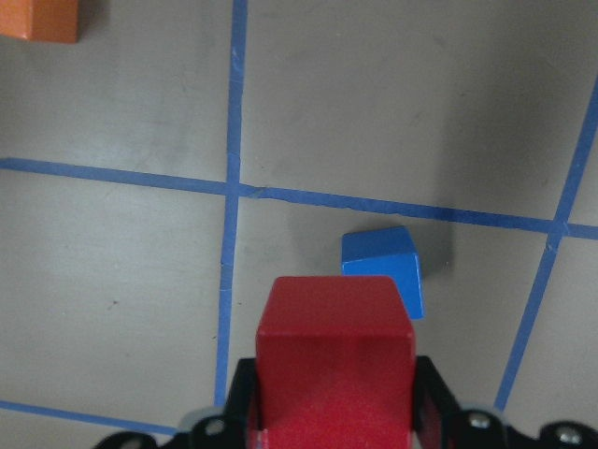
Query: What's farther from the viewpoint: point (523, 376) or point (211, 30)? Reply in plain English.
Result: Comparing point (211, 30) and point (523, 376), the more distant object is point (523, 376).
